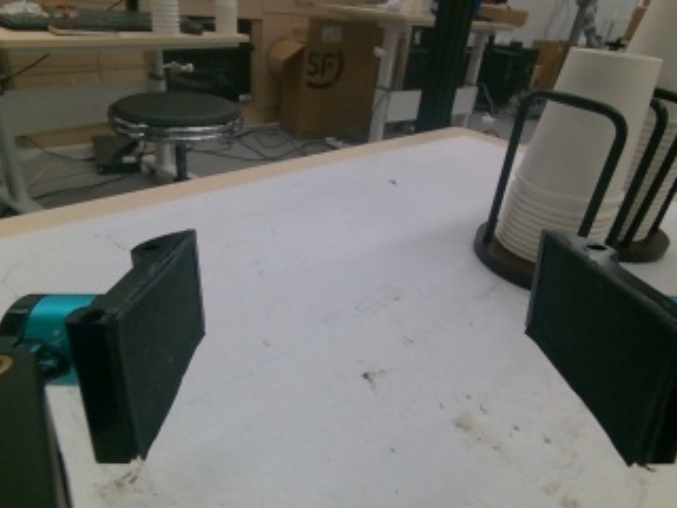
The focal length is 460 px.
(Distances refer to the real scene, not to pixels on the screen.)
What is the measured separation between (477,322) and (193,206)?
245mm

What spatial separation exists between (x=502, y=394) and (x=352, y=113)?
2686 mm

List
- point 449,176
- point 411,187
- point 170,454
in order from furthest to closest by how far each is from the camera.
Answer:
point 449,176, point 411,187, point 170,454

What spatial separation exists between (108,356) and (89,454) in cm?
14.9

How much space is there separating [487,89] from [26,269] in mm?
3888

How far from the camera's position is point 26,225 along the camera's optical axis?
0.330 m

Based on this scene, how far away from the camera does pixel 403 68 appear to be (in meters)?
2.406

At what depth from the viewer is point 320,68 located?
100.26 inches

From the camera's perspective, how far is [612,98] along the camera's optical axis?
0.933 feet

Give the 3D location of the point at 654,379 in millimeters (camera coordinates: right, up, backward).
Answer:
(48, -19, -70)

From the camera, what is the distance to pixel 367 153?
1.844 ft

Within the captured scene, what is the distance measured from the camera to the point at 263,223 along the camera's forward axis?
0.372m

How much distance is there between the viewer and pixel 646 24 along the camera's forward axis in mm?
347

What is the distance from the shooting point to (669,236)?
0.445 meters

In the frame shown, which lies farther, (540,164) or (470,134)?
(470,134)

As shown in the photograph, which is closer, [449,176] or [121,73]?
[449,176]

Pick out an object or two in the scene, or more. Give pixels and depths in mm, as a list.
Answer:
- cup stacks (574, 159): 303 mm

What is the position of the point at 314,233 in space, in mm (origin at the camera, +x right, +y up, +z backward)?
(-20, 16, -367)
